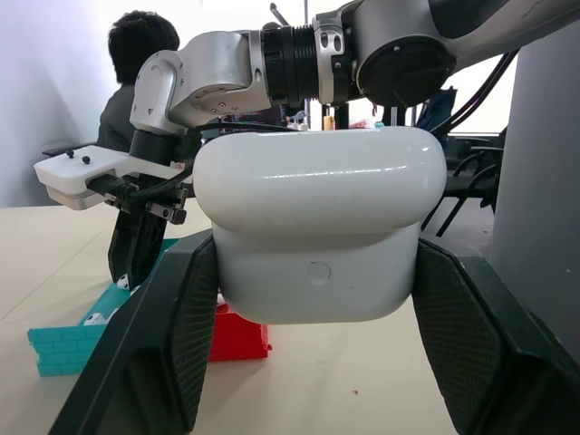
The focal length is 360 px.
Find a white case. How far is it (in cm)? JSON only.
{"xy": [316, 227], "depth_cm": 7.5}
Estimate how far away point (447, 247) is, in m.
0.08
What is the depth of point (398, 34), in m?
0.25
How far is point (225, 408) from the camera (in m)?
0.22
